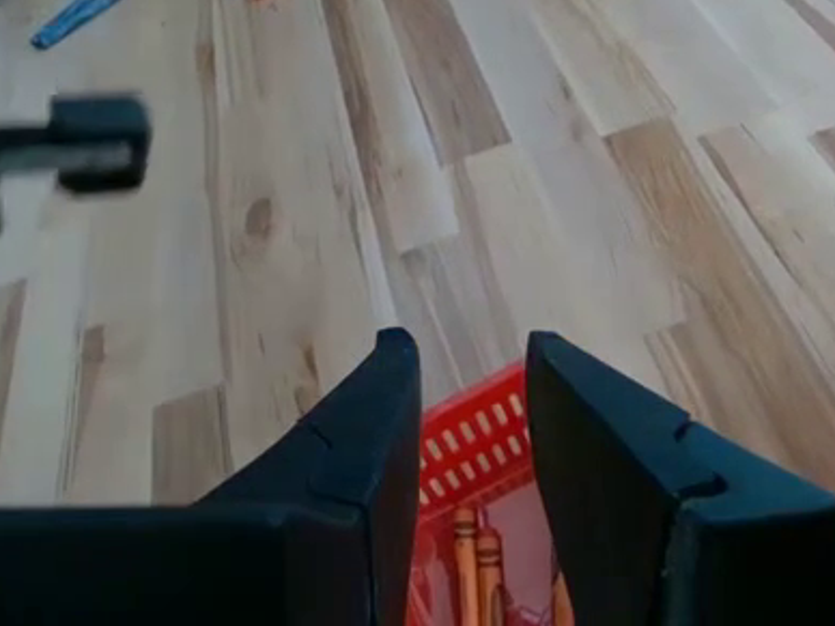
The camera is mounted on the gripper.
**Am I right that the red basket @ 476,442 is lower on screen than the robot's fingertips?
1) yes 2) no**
1

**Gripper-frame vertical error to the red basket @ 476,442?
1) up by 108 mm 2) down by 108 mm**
2

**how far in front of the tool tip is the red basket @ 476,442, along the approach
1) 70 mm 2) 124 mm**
2

